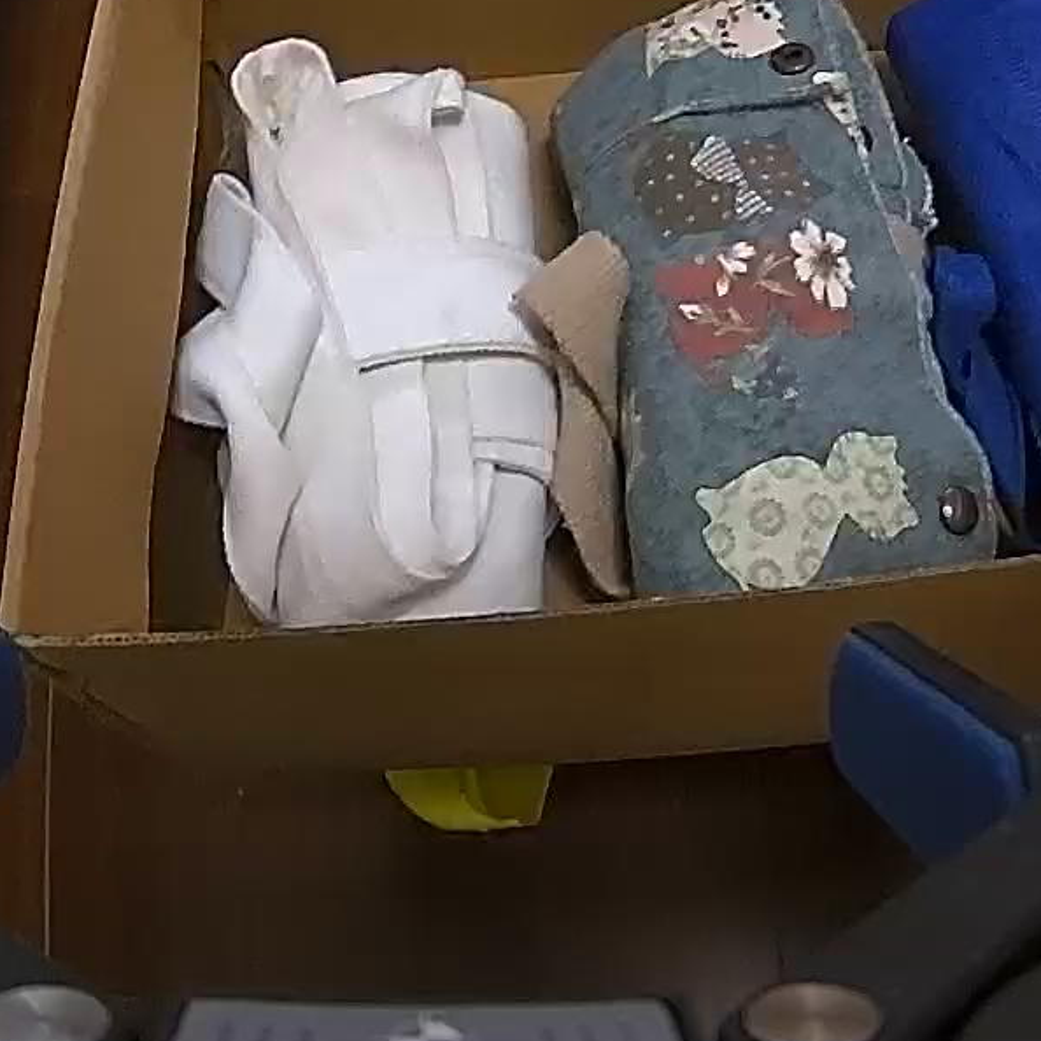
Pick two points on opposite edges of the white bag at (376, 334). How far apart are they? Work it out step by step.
True size ≈ 7.8 cm
Edge pixels: (186, 334), (535, 334)
Size in the image = 535 − 186 = 349 px
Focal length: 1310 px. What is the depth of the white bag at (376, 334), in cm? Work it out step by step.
Depth = focal length × true size ÷ size in the image = 1310 × 7.8 ÷ 349 = 29.3 cm
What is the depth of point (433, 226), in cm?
30.3
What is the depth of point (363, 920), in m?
0.391
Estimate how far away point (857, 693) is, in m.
0.119
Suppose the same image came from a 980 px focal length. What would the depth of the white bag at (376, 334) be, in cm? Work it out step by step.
Depth = focal length × true size ÷ size in the image = 980 × 7.8 ÷ 349 = 21.9 cm
